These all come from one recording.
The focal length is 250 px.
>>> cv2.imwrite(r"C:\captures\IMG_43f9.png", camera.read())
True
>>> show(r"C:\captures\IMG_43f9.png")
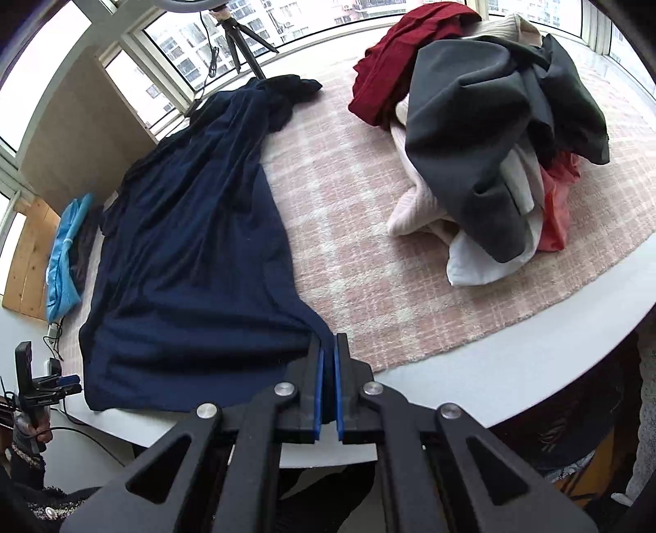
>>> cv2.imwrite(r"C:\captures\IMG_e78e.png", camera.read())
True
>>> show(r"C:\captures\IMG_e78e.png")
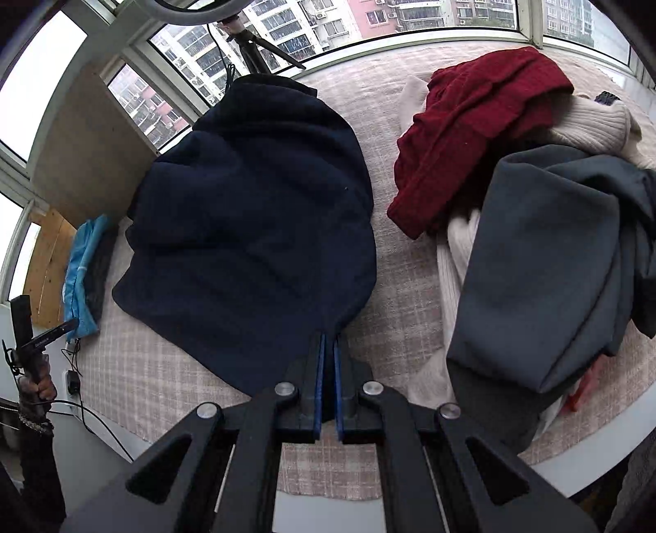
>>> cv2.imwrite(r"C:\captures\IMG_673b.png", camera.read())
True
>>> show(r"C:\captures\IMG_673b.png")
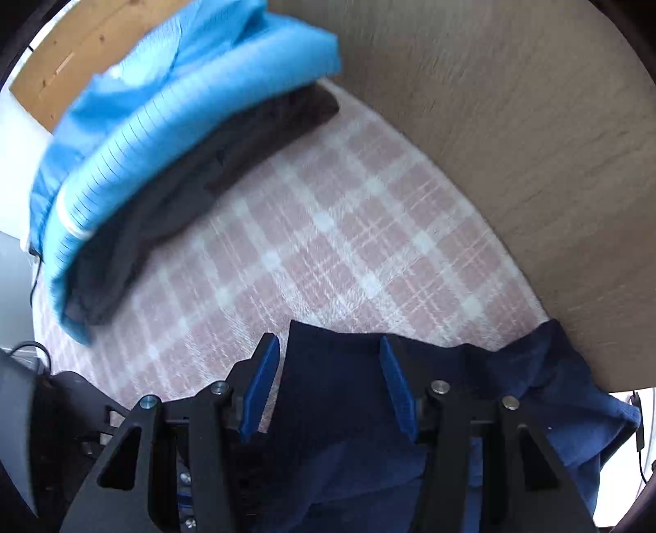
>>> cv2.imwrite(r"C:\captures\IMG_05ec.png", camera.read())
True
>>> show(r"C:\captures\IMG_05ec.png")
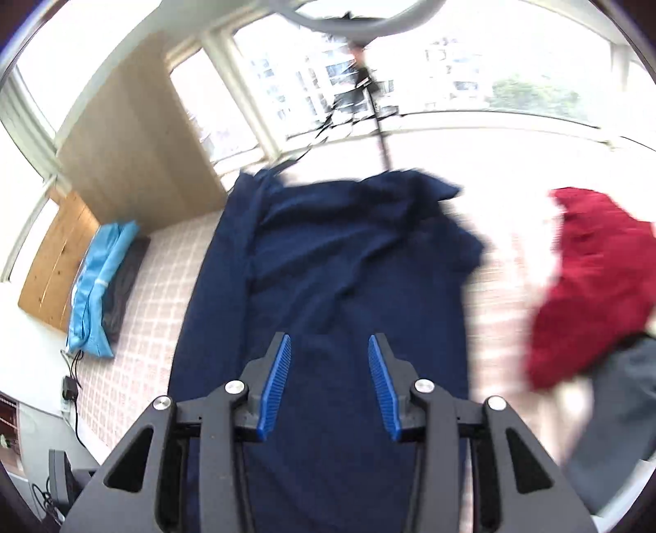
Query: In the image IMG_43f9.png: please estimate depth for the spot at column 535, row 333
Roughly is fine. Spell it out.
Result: one hundred forty-six millimetres
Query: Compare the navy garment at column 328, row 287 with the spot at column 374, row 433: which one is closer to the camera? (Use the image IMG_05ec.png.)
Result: the spot at column 374, row 433
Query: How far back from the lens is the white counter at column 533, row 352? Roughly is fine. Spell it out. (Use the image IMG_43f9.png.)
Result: one hundred forty-two millimetres
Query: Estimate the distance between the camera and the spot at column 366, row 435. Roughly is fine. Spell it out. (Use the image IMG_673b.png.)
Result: one hundred thirty-three millimetres
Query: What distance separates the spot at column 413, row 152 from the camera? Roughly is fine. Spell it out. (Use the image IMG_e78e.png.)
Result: one hundred eighty-six millimetres
